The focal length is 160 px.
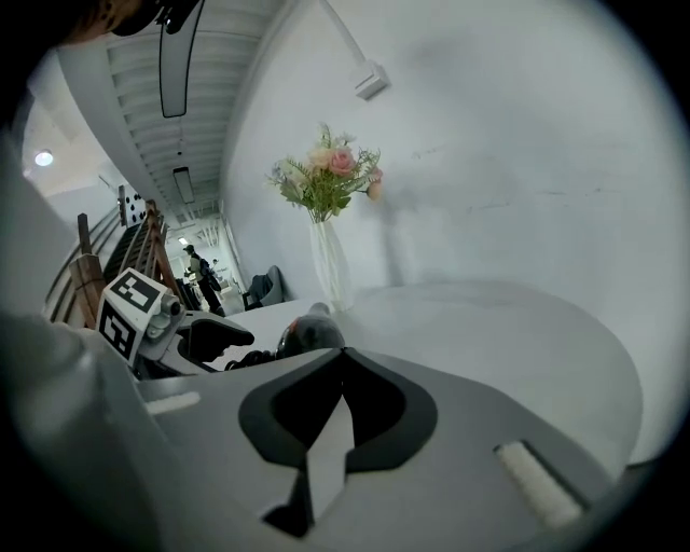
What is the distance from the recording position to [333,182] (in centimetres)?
27.2

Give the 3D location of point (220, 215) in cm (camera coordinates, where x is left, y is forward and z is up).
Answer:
(317.3, 342.7, 145.7)

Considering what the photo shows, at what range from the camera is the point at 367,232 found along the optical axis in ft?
1.696

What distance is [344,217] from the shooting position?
565 millimetres

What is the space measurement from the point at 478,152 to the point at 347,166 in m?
0.280

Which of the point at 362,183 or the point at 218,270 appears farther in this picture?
the point at 218,270

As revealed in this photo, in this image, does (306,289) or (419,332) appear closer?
(419,332)

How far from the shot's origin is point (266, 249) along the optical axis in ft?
4.369

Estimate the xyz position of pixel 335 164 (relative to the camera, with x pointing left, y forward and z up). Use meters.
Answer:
(0.014, 0.220, 0.164)

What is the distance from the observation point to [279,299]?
1.187m

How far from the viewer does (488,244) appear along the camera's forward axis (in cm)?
28.5

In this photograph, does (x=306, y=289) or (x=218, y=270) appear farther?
(x=218, y=270)

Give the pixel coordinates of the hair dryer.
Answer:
(307, 329)

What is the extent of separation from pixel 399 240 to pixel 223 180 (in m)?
2.967

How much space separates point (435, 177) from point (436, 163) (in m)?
0.033

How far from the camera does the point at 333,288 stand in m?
0.356

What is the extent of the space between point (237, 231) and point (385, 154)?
242.7 centimetres

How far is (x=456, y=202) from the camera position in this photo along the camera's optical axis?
0.306 meters
